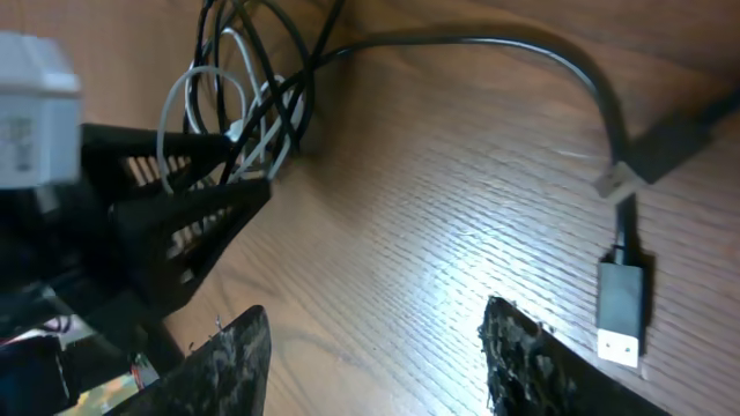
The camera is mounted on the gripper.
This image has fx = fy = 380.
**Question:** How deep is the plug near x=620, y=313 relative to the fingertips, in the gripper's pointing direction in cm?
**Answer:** 3.7

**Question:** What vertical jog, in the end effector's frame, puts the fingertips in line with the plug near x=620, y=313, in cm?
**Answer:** down 2.1

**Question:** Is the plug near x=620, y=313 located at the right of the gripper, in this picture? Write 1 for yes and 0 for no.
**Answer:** 1

